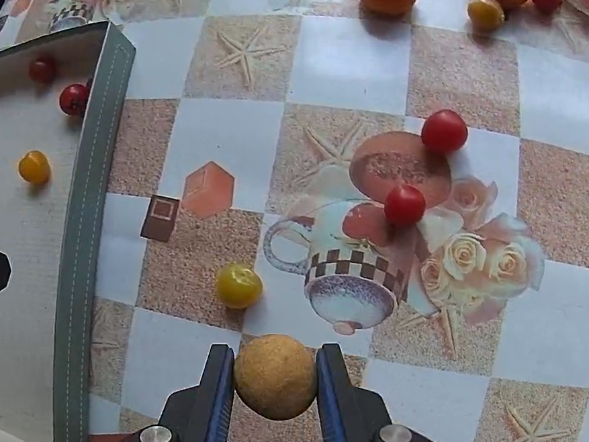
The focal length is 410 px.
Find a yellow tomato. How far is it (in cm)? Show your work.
Location: (238, 285)
Endpoints: (223, 267), (252, 306)
Apparent span = sqrt((252 - 223)^2 + (306 - 267)^2) = 49 px
Real span ≈ 2.4 cm
Depth = focal length * real span / apparent span = 410 * 2.4 / 49 = 20.1 cm
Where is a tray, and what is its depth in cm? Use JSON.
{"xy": [99, 119], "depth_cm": 22.1}
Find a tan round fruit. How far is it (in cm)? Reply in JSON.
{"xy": [275, 377], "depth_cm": 10.7}
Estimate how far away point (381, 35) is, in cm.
21.1
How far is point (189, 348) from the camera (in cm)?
21.9
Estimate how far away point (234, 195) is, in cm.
22.2
